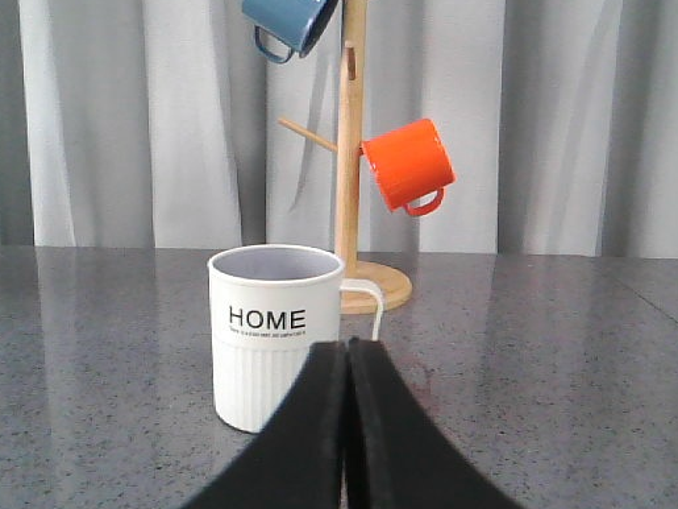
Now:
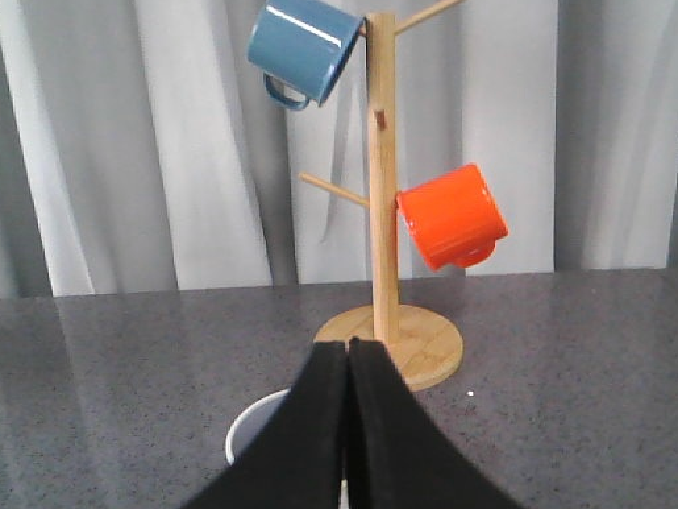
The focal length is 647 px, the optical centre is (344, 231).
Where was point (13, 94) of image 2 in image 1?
[25, 49]
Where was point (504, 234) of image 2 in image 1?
[452, 180]
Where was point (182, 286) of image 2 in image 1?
[158, 245]
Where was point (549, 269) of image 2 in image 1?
[493, 251]
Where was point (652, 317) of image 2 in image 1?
[579, 281]
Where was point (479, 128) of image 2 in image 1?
[436, 115]
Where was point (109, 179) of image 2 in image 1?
[101, 140]
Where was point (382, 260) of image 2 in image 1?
[345, 198]
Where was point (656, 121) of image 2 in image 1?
[586, 119]
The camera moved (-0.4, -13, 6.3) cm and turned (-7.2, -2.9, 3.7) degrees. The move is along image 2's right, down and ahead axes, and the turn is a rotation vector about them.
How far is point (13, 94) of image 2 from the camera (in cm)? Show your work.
Match in image 1: (25, 49)
Lens distortion: small
With the camera's turn undone = (25, 49) rotated by (7.2, 2.9, -3.7) degrees = (39, -16)
Disparity in y = -16 - 94 = -110 px
Pixels from centre = -16 - 231 = -247 px
Depth = (focal length * move down - pixels from centre * move ahead) / disparity = (647 * (-13) - (-247) * 6.3) / (-110) = (-8411 - (-1556.1)) / (-110) = -6854.9 / (-110) = 62.3 cm
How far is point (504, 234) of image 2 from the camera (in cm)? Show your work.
Match in image 1: (452, 180)
Lens distortion: small
With the camera's turn undone = (452, 180) rotated by (7.2, 2.9, -3.7) degrees = (482, 88)
Disparity in y = 88 - 234 = -146 px
Pixels from centre = 88 - 231 = -143 px
Depth = (focal length * move down - pixels from centre * move ahead) / disparity = (647 * (-13) - (-143) * 6.3) / (-146) = (-8411 - (-900.9)) / (-146) = -7510.1 / (-146) = 51.4 cm
